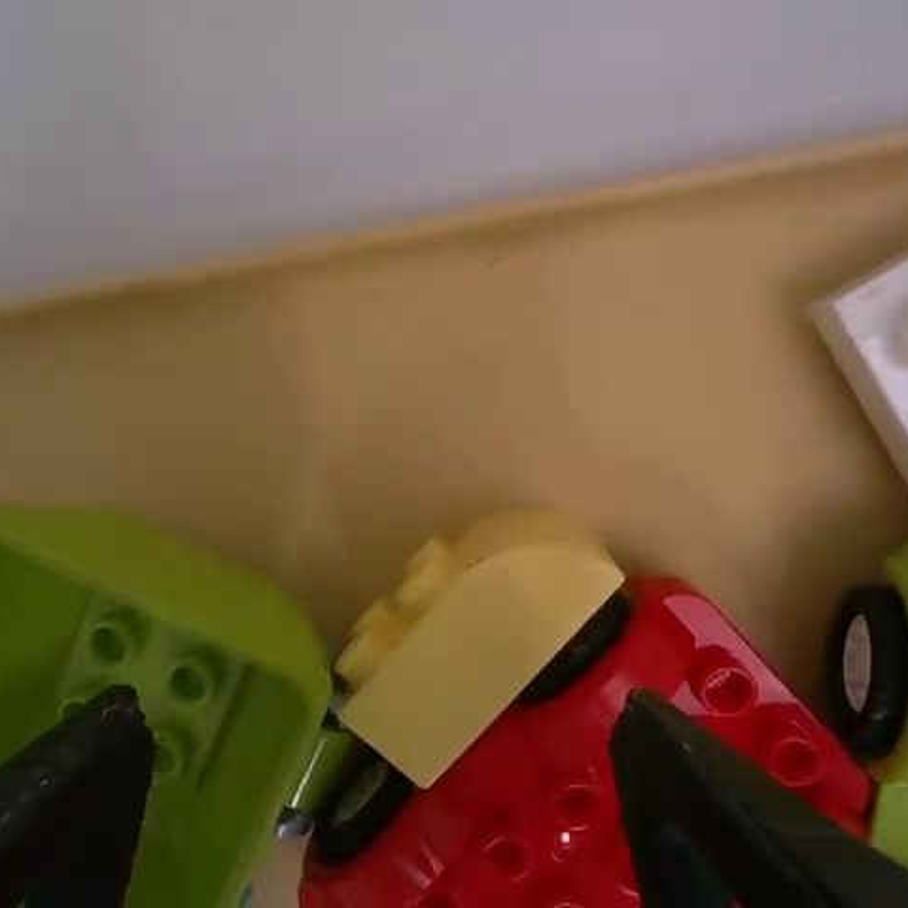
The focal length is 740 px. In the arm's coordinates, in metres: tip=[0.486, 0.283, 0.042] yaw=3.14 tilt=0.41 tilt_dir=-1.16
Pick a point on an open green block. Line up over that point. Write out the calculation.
Open green block: pixel (265, 606)
Where the gripper would land: (405, 658)
Error right in the image ≈ -0.025 m
Error up in the image ≈ 0.007 m
Image right, in the arm's axes = (cos(yaw), sin(yaw)) = (cos(3.14), sin(3.14)) = (-1.000, 0.002)
Image up, in the arm's axes = (-sin(yaw), cos(yaw)) = (-0.002, -1.000)
Move = error right × image right + error up × image up = -0.025 × (-1.000, 0.002) + 0.007 × (-0.002, -1.000) = (0.025, -0.007) m
New position = tip + move = (0.486, 0.283) + (0.025, -0.007) = (0.511, 0.276) m
Distance to move = √(0.025² + (-0.007)²) = 0.026 m
Lined up before the move (within 0.02 m)? 0.026 ≥ 0.02, so no
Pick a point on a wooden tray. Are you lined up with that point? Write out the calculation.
Wooden tray: pixel (226, 379)
Where the gripper would land: (405, 658)
Error right in the image ≈ -0.039 m
Error up in the image ≈ 0.046 m
Image right, in the arm's axes = (cos(yaw), sin(yaw)) = (cos(3.14), sin(3.14)) = (-1.000, 0.002)
Image up, in the arm's axes = (-sin(yaw), cos(yaw)) = (-0.002, -1.000)
Move = error right × image right + error up × image up = -0.039 × (-1.000, 0.002) + 0.046 × (-0.002, -1.000) = (0.039, -0.046) m
New position = tip + move = (0.486, 0.283) + (0.039, -0.046) = (0.525, 0.237) m
Distance to move = √(0.039² + (-0.046)²) = 0.060 m
Lined up (within 0.02 m)? 0.060 ≥ 0.02, so no
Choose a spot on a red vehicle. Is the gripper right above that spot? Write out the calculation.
Red vehicle: pixel (547, 816)
Where the gripper would land: (405, 658)
Error right in the image ≈ 0.024 m
Error up in the image ≈ -0.027 m
Image right, in the arm's axes = (cos(yaw), sin(yaw)) = (cos(3.14), sin(3.14)) = (-1.000, 0.002)
Image up, in the arm's axes = (-sin(yaw), cos(yaw)) = (-0.002, -1.000)
Move = error right × image right + error up × image up = 0.024 × (-1.000, 0.002) + (-0.027) × (-0.002, -1.000) = (-0.024, 0.027) m
New position = tip + move = (0.486, 0.283) + (-0.024, 0.027) = (0.462, 0.310) m
Distance to move = √((-0.024)² + 0.027²) = 0.036 m
Lined up (within 0.02 m)? 0.036 ≥ 0.02, so no
